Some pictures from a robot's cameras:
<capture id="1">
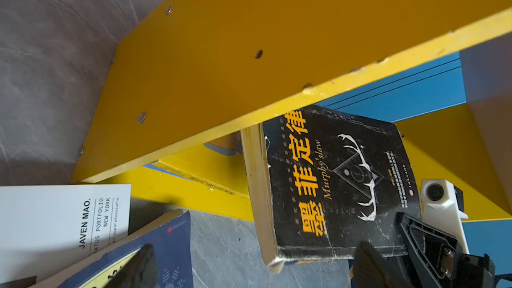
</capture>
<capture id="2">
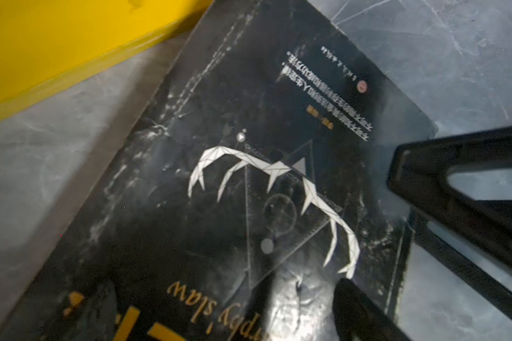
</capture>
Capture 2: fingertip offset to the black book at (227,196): Right: 0 cm; up: 2 cm; forward: 3 cm.
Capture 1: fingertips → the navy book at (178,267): 30 cm.
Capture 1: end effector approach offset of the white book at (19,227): 10 cm.
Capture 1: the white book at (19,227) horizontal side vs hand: Left.
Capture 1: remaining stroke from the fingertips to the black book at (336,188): 13 cm.
